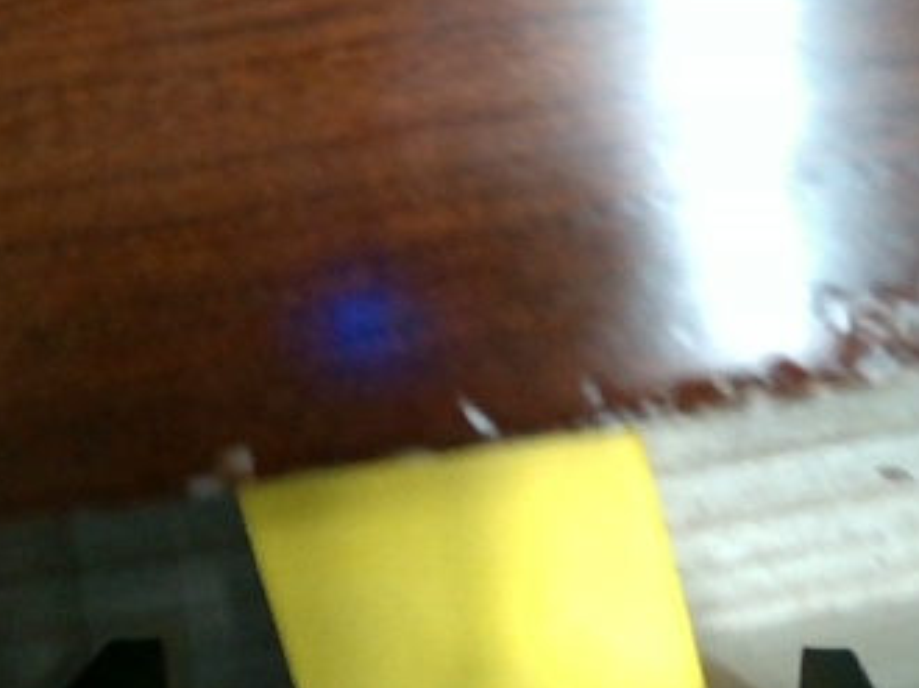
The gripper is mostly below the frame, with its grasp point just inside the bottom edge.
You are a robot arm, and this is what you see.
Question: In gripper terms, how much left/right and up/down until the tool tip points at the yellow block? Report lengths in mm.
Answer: left by 1 mm, then up by 18 mm

